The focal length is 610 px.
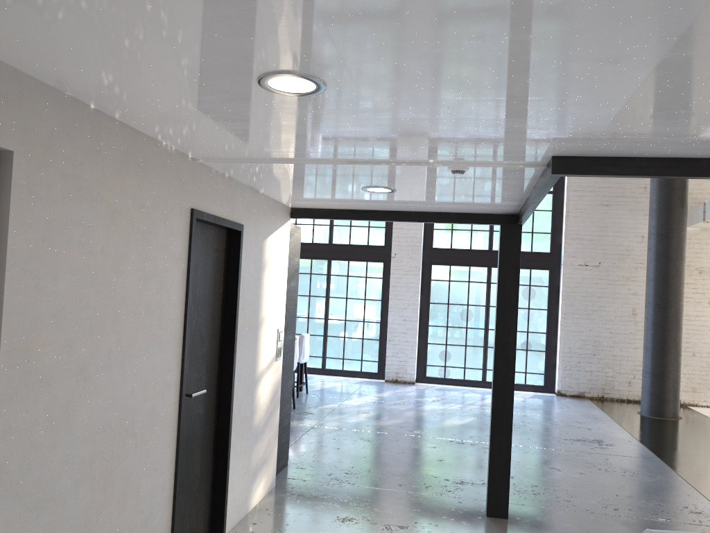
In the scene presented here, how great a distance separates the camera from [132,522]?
2.84m

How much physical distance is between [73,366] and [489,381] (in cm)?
967

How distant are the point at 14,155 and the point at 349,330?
9.88 metres

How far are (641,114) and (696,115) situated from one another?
18cm

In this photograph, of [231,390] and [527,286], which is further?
[527,286]

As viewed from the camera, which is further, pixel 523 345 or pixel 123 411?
pixel 523 345

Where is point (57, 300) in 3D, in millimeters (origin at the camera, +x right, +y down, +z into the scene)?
(-1085, 91, 2246)

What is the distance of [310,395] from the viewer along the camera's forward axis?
9.42 metres

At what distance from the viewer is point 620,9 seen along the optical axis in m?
1.37

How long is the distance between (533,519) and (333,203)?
9.20 ft

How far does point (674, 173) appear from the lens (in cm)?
268

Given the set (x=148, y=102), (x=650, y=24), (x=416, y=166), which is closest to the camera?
(x=650, y=24)

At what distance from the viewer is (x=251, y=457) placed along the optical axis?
442cm

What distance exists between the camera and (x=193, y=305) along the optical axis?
349cm

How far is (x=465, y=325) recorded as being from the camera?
11.3 meters

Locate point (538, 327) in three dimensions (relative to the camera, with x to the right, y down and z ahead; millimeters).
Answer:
(3312, 937, 11104)

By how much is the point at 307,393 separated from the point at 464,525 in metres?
5.35

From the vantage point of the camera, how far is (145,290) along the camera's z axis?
2.86 metres

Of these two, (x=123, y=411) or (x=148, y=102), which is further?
(x=123, y=411)

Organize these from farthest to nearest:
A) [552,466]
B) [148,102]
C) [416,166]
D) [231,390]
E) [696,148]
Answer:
[552,466]
[231,390]
[416,166]
[696,148]
[148,102]

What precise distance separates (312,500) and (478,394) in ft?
20.1

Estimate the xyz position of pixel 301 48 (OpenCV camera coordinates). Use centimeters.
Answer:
(-15, -63, 169)

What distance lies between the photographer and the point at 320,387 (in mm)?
10201
